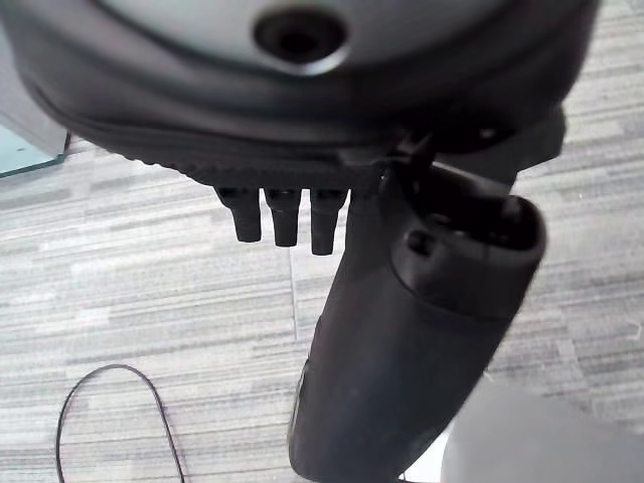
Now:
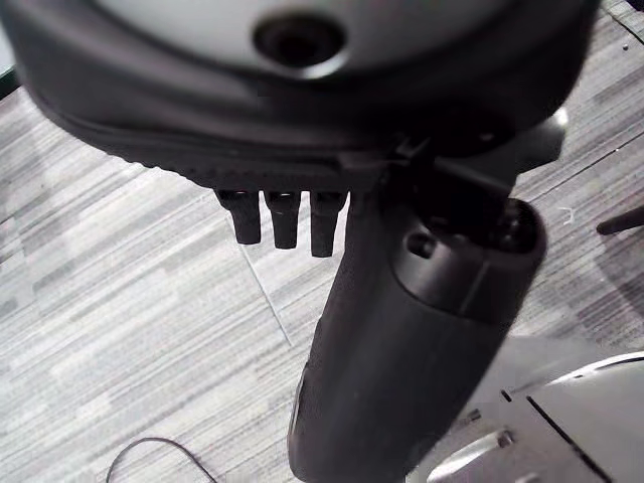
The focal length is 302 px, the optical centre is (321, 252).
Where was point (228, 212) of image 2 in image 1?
moved
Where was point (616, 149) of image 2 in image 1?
hidden
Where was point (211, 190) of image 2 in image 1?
moved
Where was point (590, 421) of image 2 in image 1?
[590, 311]
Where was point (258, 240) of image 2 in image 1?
on the gripper
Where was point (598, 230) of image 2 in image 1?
hidden
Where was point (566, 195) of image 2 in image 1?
hidden
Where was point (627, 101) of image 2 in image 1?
hidden
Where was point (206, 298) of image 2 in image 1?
moved
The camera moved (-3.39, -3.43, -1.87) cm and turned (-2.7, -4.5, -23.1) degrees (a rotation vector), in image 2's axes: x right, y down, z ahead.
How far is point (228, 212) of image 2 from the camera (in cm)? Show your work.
Match in image 1: it moved, so can't triangulate
Depth by eye ≈ 6.2 cm
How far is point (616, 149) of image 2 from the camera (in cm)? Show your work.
Match in image 1: hidden, so can't triangulate
Depth by eye ≈ 88.1 cm
